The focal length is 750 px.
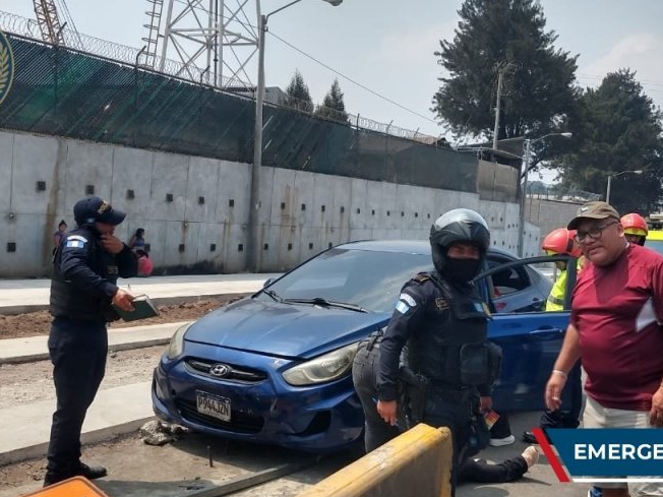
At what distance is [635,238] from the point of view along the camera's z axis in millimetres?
6179

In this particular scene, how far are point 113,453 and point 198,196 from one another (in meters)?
15.9

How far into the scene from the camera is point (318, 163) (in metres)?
25.7

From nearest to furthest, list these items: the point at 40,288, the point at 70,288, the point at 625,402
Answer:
1. the point at 625,402
2. the point at 70,288
3. the point at 40,288

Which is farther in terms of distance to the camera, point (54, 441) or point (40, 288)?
point (40, 288)

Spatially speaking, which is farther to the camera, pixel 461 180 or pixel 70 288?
pixel 461 180

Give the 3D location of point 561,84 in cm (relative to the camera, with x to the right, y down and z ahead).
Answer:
(1681, -1195, 5394)

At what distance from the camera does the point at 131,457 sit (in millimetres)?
5290

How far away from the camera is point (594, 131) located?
5986 cm

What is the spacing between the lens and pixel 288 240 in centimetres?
2449

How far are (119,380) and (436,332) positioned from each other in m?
4.88

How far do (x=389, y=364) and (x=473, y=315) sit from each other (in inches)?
18.3

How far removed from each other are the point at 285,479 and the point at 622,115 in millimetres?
69490

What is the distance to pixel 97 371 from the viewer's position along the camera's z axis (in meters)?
4.53

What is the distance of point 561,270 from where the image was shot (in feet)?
19.8

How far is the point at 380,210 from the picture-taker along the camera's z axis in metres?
29.1

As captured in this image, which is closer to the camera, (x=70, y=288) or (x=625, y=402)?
(x=625, y=402)

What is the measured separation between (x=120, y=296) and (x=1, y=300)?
8.75m

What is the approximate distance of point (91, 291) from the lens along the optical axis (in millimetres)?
4321

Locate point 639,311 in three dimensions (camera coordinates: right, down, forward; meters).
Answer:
(1.42, 0.29, 3.38)

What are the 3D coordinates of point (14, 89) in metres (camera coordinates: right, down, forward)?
(-6.50, -3.27, 16.01)

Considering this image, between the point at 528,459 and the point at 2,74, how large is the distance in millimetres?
14791

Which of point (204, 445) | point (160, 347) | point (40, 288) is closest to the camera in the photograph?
point (204, 445)
